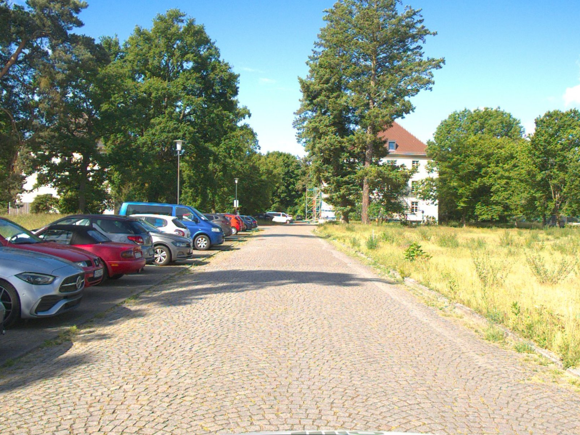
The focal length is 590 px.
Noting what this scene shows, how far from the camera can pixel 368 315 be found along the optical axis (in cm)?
910

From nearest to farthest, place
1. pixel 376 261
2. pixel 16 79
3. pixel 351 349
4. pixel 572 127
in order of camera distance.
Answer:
pixel 351 349 < pixel 376 261 < pixel 16 79 < pixel 572 127

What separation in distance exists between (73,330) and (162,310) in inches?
67.3

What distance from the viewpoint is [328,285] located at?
1274cm

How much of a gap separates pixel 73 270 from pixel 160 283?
505 centimetres

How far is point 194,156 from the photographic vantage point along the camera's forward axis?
254ft

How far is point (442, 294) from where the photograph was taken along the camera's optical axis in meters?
11.6

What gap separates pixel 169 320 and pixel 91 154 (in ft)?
183

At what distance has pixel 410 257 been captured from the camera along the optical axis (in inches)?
688

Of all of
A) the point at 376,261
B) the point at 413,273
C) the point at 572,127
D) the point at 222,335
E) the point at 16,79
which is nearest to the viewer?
the point at 222,335

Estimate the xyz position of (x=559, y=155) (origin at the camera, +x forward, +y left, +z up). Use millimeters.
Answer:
(53619, -25003, 5499)

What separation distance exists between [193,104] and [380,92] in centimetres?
2323

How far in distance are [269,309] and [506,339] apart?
363 centimetres

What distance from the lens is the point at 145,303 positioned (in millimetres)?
10440

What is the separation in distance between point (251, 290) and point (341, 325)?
12.7 ft

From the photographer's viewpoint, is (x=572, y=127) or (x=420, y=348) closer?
(x=420, y=348)

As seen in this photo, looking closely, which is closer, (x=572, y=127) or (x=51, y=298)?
(x=51, y=298)

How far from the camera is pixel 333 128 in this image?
2645 inches

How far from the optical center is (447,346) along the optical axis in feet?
22.9

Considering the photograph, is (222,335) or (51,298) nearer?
(222,335)

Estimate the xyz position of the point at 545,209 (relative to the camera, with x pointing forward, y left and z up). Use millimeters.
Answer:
(57275, -25323, 770)

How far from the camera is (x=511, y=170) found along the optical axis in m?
61.4

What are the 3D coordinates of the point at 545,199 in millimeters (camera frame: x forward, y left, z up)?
(58316, -25735, 1773)
